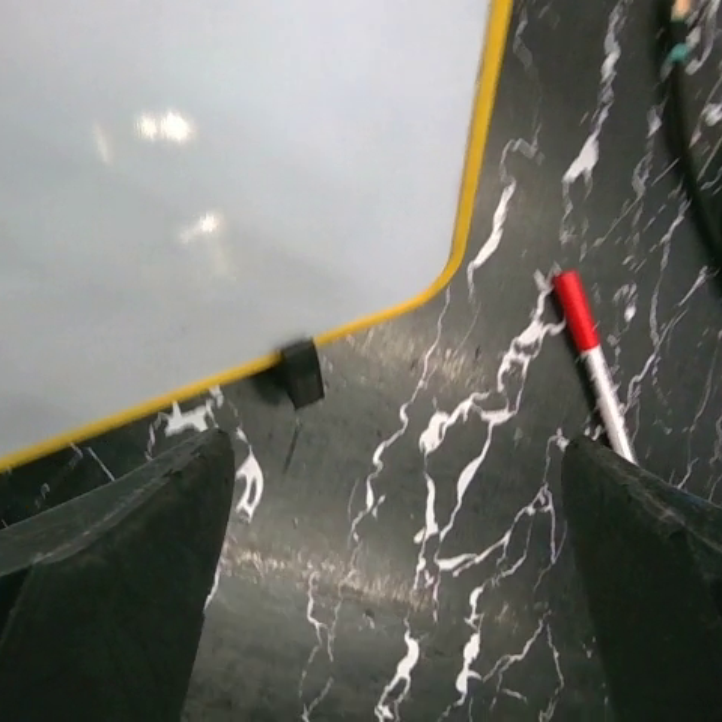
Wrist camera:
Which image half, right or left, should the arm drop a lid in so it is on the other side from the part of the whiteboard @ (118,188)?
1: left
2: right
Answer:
2
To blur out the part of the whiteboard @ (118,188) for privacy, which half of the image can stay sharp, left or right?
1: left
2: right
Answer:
2
